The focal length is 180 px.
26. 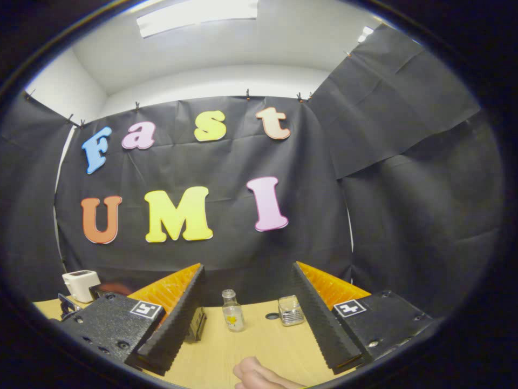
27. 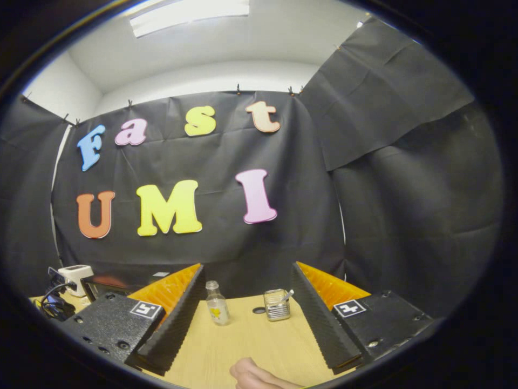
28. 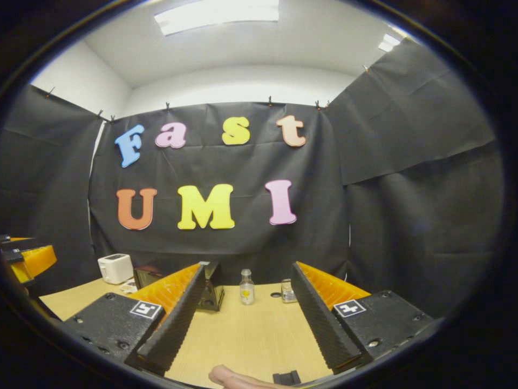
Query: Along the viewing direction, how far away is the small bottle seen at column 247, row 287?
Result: around 24.8 inches
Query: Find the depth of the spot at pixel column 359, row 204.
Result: around 37.6 inches
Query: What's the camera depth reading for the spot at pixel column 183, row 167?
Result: around 40.9 inches
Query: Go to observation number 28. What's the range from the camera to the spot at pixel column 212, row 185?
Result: around 41.4 inches
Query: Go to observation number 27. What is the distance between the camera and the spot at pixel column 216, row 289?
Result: around 17.7 inches
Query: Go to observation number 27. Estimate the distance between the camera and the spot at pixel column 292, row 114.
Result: around 40.9 inches
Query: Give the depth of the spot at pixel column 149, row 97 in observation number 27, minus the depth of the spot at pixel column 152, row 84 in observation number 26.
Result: -7.2 inches
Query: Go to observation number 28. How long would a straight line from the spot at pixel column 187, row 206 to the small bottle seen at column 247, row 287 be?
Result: around 25.9 inches
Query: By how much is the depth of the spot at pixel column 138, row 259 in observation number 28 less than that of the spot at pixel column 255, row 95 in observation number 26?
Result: 10.3 inches
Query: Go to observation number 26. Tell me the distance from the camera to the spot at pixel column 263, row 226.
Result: around 33.8 inches
